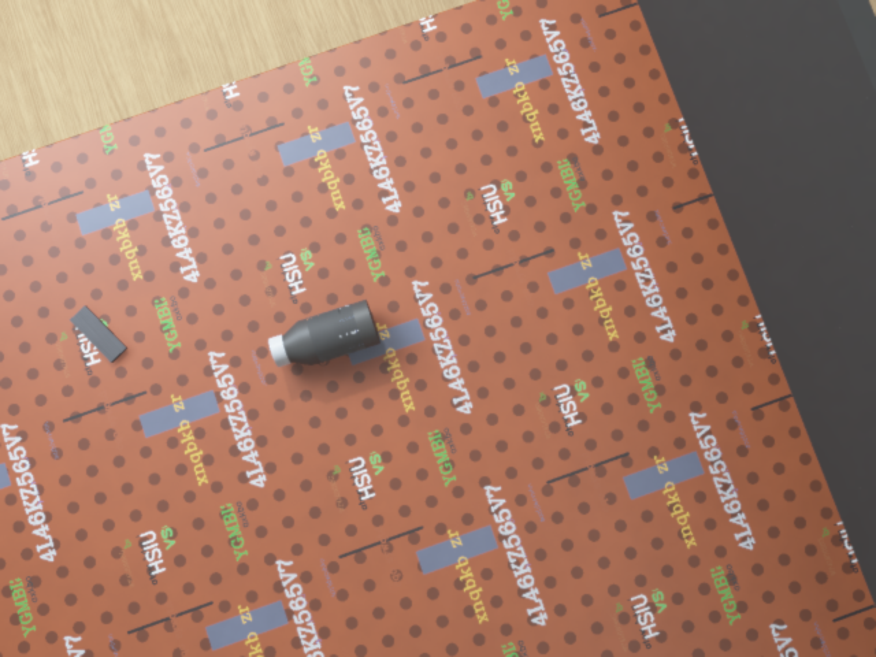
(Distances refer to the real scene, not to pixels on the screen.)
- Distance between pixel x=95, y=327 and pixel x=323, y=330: 242 millimeters
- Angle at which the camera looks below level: 85°
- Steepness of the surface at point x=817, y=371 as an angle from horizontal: 90°
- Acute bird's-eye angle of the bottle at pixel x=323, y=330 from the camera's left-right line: 18°
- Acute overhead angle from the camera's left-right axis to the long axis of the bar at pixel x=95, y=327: 45°
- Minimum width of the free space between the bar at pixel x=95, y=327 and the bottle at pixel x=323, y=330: 151 millimeters
